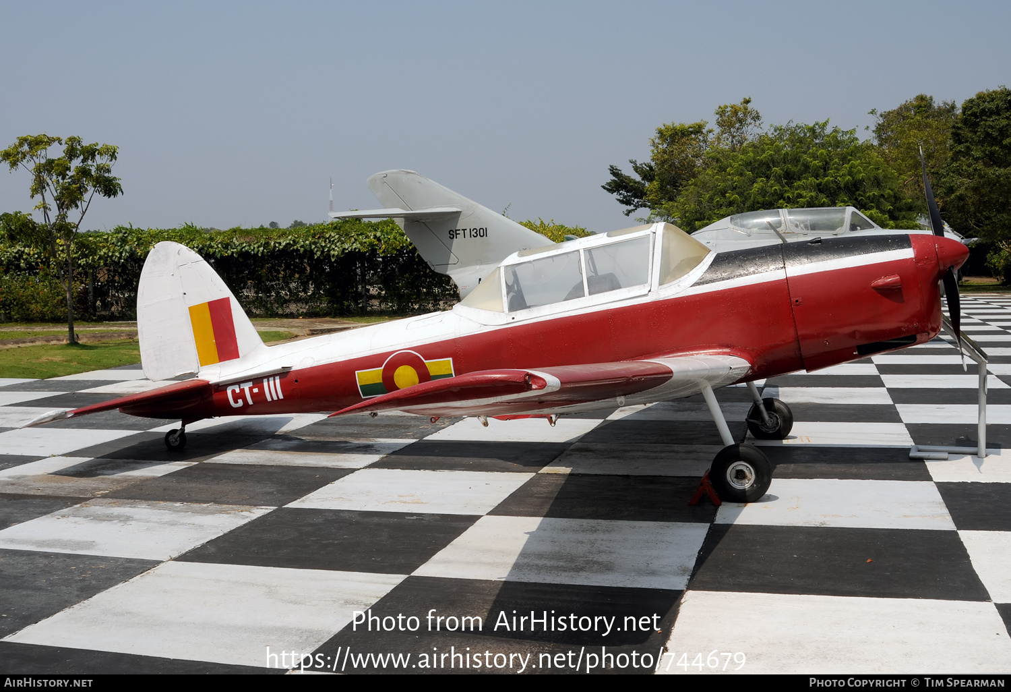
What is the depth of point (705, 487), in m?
5.72
